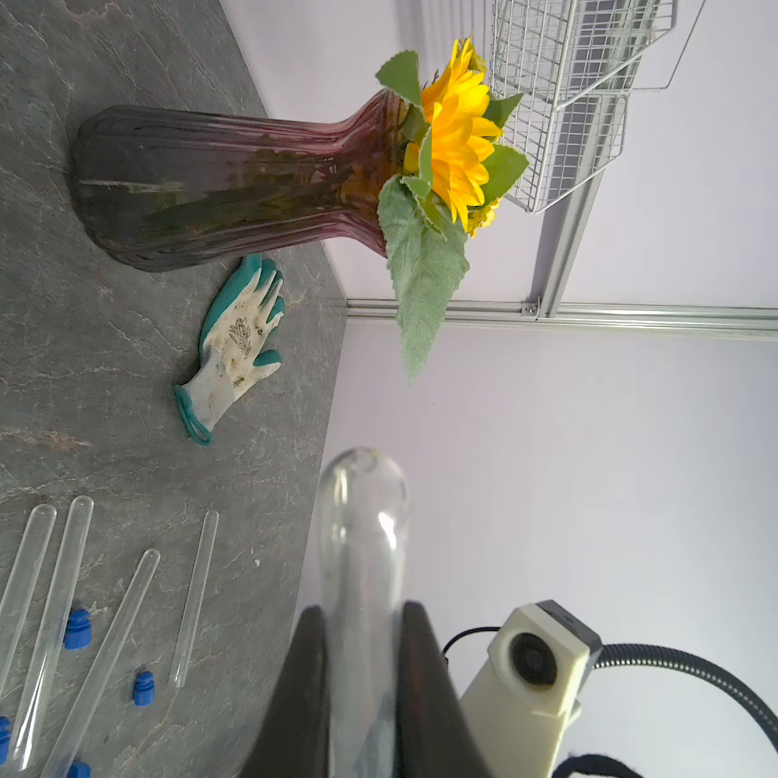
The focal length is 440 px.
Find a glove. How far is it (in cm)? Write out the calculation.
Pixel: (247, 309)
Edges: (197, 442), (276, 268)
Apparent size = sqrt((276 - 197)^2 + (442 - 268)^2) = 191 px
True size: about 20.4 cm
Depth = focal length * true size / apparent size = 440 * 20.4 / 191 = 47.0 cm
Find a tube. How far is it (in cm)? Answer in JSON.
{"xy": [212, 514], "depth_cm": 45.1}
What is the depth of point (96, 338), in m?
0.30
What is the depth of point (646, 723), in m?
0.62
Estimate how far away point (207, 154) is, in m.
0.26
